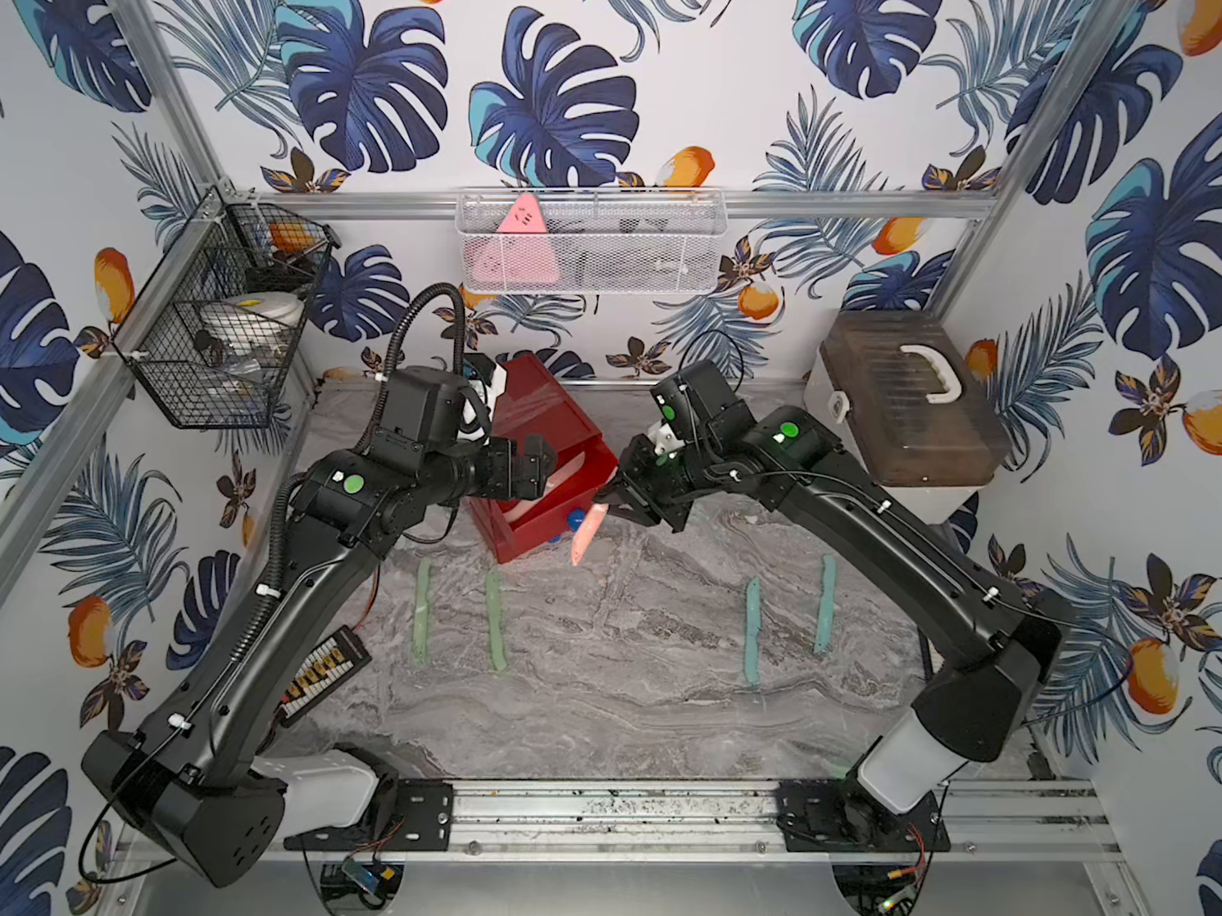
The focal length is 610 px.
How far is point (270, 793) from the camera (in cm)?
45.4
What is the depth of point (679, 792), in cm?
79.1
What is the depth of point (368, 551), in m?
0.467
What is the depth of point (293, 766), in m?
0.547
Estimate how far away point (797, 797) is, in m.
0.770
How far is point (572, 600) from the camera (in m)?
0.951
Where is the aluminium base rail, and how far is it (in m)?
(494, 821), 0.772 m
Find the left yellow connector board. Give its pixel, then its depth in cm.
(357, 655), 87.6 cm
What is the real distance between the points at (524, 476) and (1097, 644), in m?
0.763
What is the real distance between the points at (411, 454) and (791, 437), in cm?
32.0
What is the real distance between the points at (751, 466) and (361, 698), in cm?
65.1
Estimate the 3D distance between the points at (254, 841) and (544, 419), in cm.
58.8
